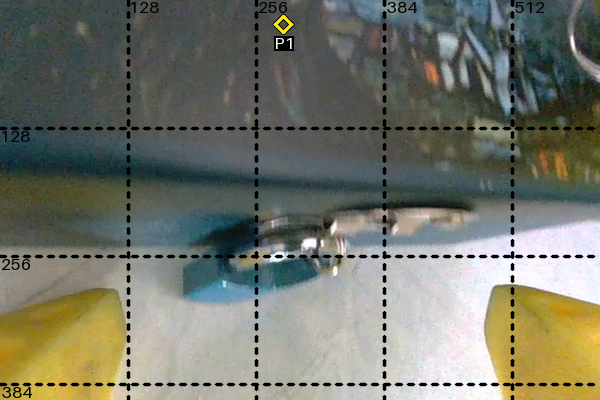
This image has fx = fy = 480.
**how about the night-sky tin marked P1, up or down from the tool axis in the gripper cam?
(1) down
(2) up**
(2)

